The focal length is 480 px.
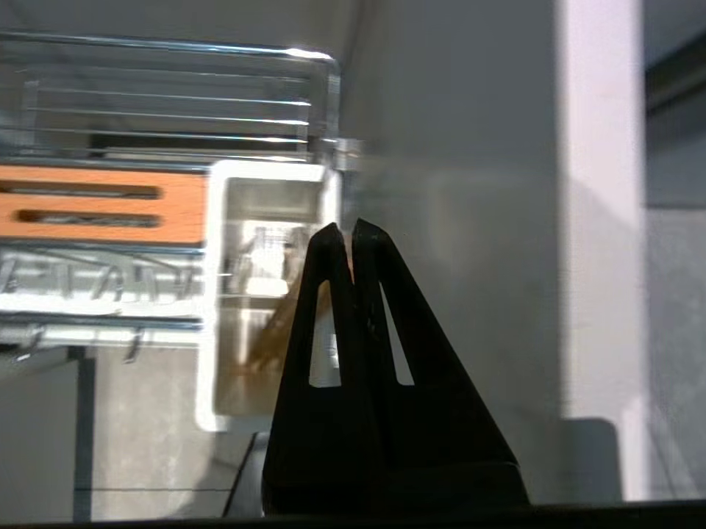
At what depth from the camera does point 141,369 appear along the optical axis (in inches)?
29.17

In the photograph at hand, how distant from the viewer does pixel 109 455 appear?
749 millimetres

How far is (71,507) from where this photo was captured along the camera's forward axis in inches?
26.07

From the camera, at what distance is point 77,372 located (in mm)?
705

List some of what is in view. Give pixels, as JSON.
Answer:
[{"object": "cup", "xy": [221, 220]}]

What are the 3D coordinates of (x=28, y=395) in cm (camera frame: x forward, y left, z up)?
(55.6, 41.0, -16.6)

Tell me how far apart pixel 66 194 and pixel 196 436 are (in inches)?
24.07

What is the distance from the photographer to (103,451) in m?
0.745

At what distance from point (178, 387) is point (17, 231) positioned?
1.765 feet

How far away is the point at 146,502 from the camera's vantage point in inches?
31.03

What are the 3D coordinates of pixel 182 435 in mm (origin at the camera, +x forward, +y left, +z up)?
(768, 289, -288)

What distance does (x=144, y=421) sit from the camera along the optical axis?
2.449 ft

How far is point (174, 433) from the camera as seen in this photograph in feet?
2.506
